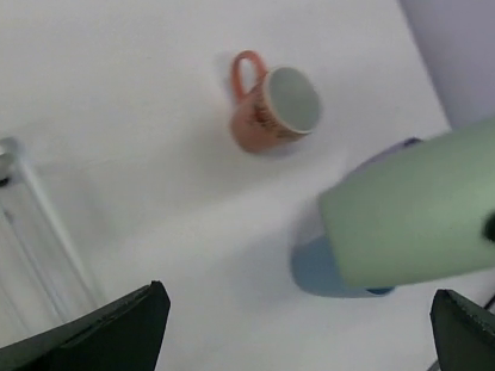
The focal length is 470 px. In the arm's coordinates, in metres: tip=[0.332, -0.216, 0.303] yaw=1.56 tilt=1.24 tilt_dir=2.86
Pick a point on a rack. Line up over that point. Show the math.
Rack: at (14, 279)
Going straight down, the gripper lands at: (84, 336)
Error right in the picture ≈ -0.054 m
Error up in the picture ≈ 0.039 m
Picture right, in the arm's axes = (cos(yaw), sin(yaw)) = (cos(1.56), sin(1.56)) = (0.011, 1.000)
Picture up, in the arm's axes = (-sin(yaw), cos(yaw)) = (-1.000, 0.011)
Move = error right × picture right + error up × picture up = -0.054 × (0.011, 1.000) + 0.039 × (-1.000, 0.011) = (-0.040, -0.054) m
Goal = tip + move = (0.332, -0.216) + (-0.040, -0.054) = (0.292, -0.270) m
Distance to move = √((-0.040)² + (-0.054)²) = 0.067 m
Lined up already (within 0.02 m)? 0.067 ≥ 0.02, so no
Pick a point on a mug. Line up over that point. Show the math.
Mug: at (274, 113)
Going straight down, the gripper lands at: (84, 336)
Error right in the picture ≈ 0.114 m
Error up in the picture ≈ 0.201 m
Picture right, in the arm's axes = (cos(yaw), sin(yaw)) = (cos(1.56), sin(1.56)) = (0.011, 1.000)
Picture up, in the arm's axes = (-sin(yaw), cos(yaw)) = (-1.000, 0.011)
Move = error right × picture right + error up × picture up = 0.114 × (0.011, 1.000) + 0.201 × (-1.000, 0.011) = (-0.200, 0.116) m
Goal = tip + move = (0.332, -0.216) + (-0.200, 0.116) = (0.132, -0.100) m
Distance to move = √((-0.200)² + 0.116²) = 0.231 m
Lined up already (within 0.02 m)? 0.231 ≥ 0.02, so no
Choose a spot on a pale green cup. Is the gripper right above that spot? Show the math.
Pale green cup: at (404, 220)
Going straight down, the gripper lands at: (84, 336)
Error right in the picture ≈ 0.073 m
Error up in the picture ≈ 0.046 m
Picture right, in the arm's axes = (cos(yaw), sin(yaw)) = (cos(1.56), sin(1.56)) = (0.011, 1.000)
Picture up, in the arm's axes = (-sin(yaw), cos(yaw)) = (-1.000, 0.011)
Move = error right × picture right + error up × picture up = 0.073 × (0.011, 1.000) + 0.046 × (-1.000, 0.011) = (-0.045, 0.074) m
Goal = tip + move = (0.332, -0.216) + (-0.045, 0.074) = (0.287, -0.142) m
Distance to move = √((-0.045)² + 0.074²) = 0.087 m
Lined up (within 0.02 m)? 0.087 ≥ 0.02, so no
